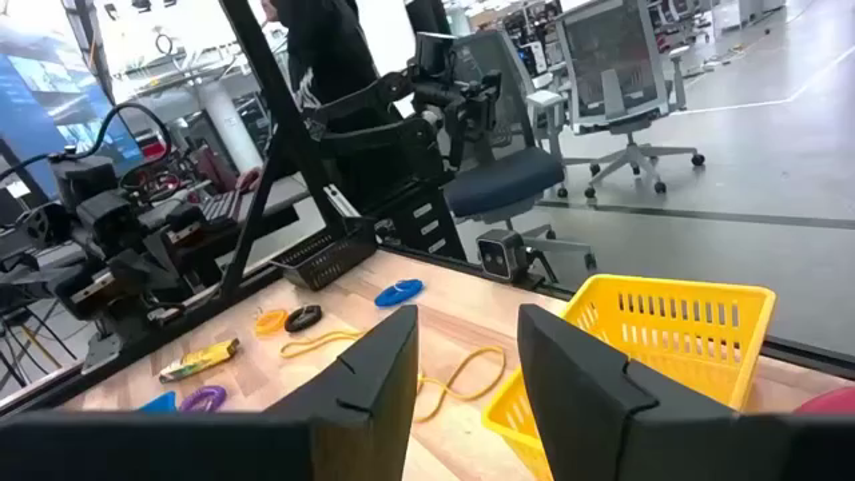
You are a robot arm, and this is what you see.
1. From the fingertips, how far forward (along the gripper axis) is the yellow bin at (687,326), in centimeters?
15.4 cm
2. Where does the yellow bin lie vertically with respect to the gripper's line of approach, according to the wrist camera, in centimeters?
9.3 cm down
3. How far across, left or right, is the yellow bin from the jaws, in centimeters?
15.9 cm to the right
